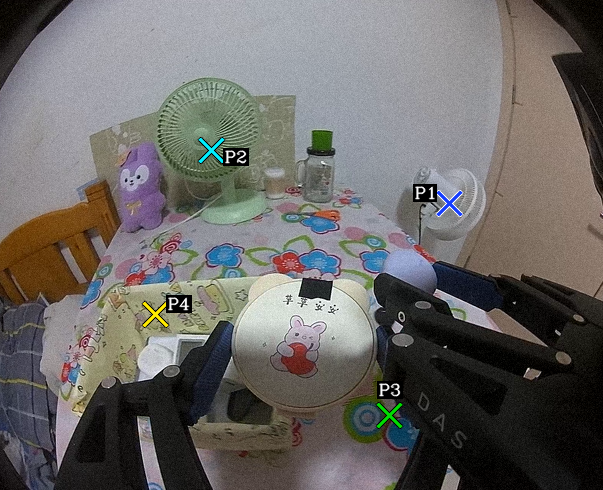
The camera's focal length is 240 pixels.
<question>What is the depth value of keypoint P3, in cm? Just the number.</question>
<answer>19.1</answer>
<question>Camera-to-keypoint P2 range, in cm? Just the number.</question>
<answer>38.7</answer>
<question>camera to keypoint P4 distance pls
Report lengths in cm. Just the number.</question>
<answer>23.1</answer>
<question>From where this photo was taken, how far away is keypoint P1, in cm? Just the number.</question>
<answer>70.2</answer>
